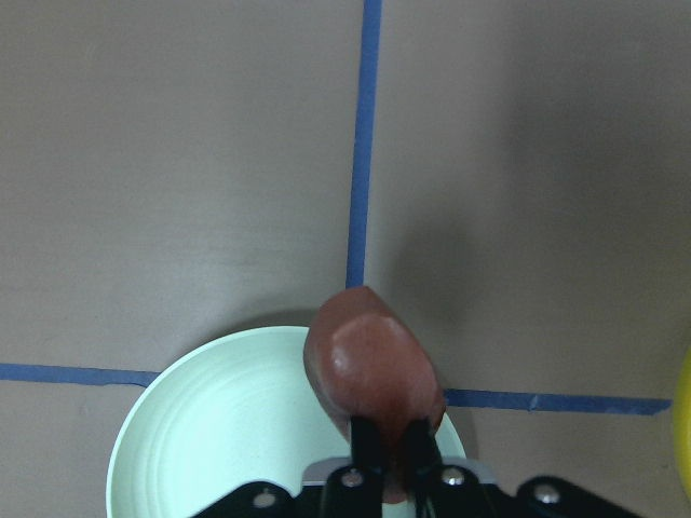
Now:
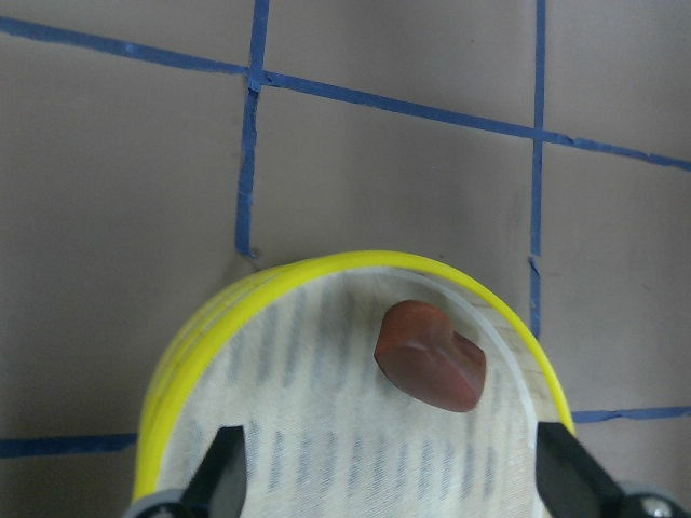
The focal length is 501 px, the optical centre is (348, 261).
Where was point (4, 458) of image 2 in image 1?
[557, 417]
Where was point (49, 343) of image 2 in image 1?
[596, 308]
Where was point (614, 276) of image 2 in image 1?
out of view
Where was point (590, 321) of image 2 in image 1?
out of view
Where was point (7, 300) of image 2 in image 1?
[558, 264]
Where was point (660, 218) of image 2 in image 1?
out of view
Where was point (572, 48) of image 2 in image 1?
out of view
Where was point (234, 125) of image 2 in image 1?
out of view
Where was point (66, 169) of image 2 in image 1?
[614, 123]
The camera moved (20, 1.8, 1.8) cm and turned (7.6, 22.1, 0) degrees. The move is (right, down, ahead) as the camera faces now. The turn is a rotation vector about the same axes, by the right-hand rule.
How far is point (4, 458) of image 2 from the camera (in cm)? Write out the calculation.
Same point in image 1: (557, 417)
Lens distortion: small
Without the rotation = (557, 417) rotated by (-7.6, -22.1, 0) degrees = (357, 478)
Disparity in x = 357 - 4 = 353 px
Pixels from centre = 357 - 348 = 9 px
Depth = (focal length · move right - pixels from centre · move ahead) / disparity = (501 · 20 - 9 · 1.8) / 353 = (10020 - 16.2) / 353 = 10003.8 / 353 = 28.3 cm
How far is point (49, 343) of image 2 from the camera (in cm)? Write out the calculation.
Same point in image 1: (596, 308)
Lens distortion: small
Without the rotation = (596, 308) rotated by (-7.6, -22.1, 0) degrees = (387, 369)
Disparity in x = 387 - 49 = 338 px
Pixels from centre = 387 - 348 = 39 px
Depth = (focal length · move right - pixels from centre · move ahead) / disparity = (501 · 20 - 39 · 1.8) / 338 = (10020 - 70.2) / 338 = 9949.8 / 338 = 29.4 cm
